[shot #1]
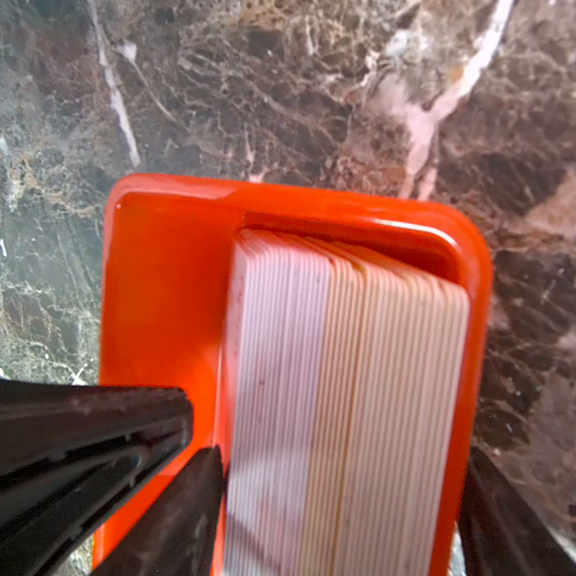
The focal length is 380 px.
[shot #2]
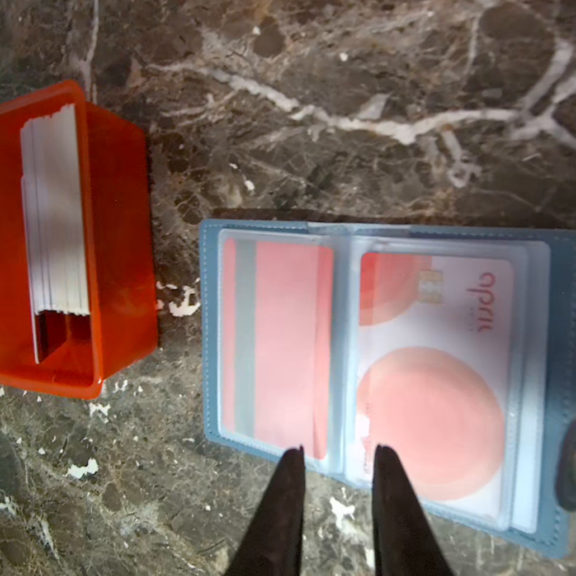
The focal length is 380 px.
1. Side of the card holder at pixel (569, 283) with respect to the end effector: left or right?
right
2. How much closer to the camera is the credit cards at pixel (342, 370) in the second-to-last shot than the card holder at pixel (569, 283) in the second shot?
4.8 cm
